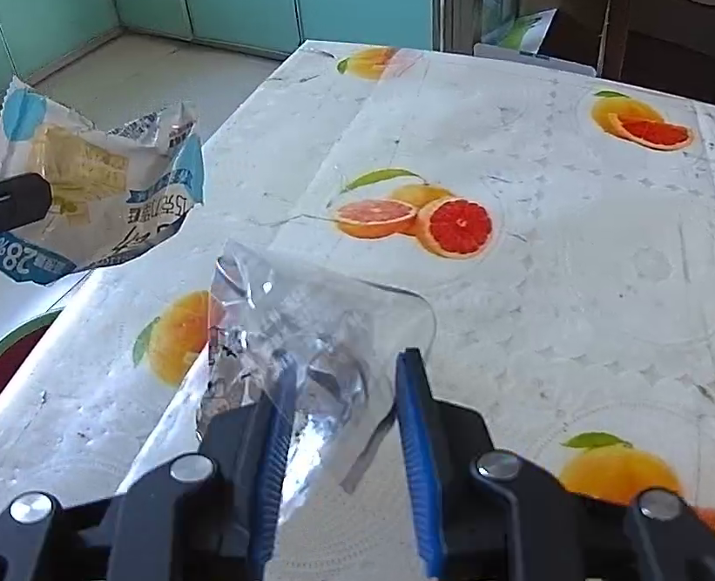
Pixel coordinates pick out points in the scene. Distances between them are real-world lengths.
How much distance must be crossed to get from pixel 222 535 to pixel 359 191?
22.0 cm

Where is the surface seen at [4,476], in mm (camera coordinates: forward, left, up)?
(176, 143, -81)

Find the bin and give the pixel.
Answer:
[3, 373]

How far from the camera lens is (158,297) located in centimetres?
23.5

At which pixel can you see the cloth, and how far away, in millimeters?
(612, 294), 216 millimeters

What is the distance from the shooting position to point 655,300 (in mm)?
212

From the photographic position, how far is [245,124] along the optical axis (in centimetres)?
31.9

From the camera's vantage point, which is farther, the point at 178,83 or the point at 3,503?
the point at 178,83

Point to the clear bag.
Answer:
(299,329)

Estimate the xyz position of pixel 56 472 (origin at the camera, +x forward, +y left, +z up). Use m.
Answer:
(0.179, 0.117, -0.075)

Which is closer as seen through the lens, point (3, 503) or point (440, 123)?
point (3, 503)

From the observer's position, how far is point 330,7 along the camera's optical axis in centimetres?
108.1

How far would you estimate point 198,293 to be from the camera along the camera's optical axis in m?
0.235

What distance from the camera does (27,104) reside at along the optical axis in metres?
0.171

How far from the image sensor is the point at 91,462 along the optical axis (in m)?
0.182

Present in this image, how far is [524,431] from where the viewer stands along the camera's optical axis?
18.2 centimetres

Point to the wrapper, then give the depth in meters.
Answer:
(107, 190), 0.194 meters

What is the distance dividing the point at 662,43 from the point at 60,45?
6.027 feet

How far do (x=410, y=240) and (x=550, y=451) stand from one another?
0.116m

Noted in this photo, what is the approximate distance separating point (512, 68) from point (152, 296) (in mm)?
279
